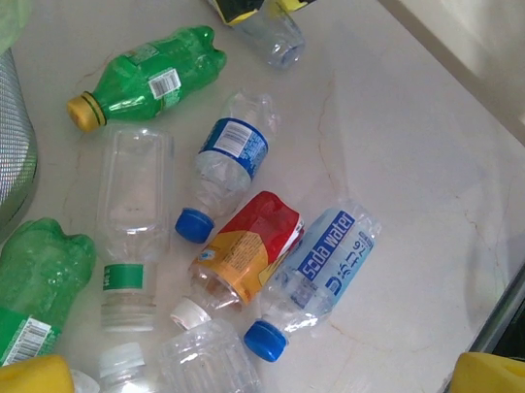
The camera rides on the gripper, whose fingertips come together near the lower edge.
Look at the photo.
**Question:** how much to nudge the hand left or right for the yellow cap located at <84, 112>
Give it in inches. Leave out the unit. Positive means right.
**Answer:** -5.9

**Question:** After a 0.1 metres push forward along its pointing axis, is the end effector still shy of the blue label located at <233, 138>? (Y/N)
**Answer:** Y.

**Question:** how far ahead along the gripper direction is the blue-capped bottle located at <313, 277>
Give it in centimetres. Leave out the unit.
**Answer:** 19.5

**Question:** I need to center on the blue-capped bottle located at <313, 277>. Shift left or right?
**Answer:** right

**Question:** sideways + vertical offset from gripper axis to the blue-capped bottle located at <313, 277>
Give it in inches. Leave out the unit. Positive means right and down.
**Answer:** 1.8, 3.7

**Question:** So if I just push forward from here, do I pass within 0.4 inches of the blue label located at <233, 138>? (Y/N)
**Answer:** N.

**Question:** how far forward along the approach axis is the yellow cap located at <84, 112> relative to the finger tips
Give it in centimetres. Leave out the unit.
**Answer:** 26.7

